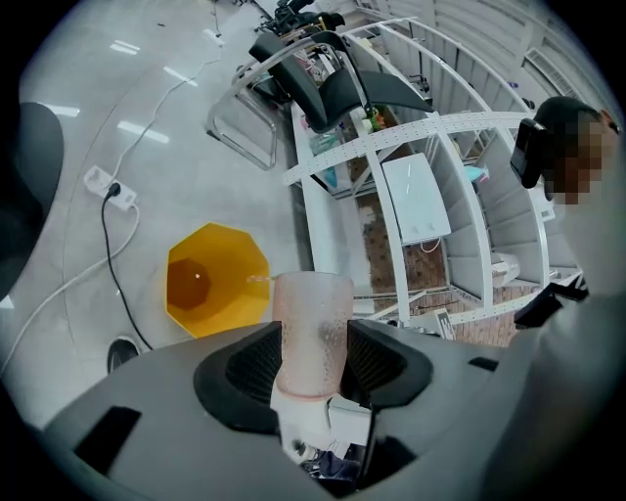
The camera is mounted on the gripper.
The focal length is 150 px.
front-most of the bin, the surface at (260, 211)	The bin.
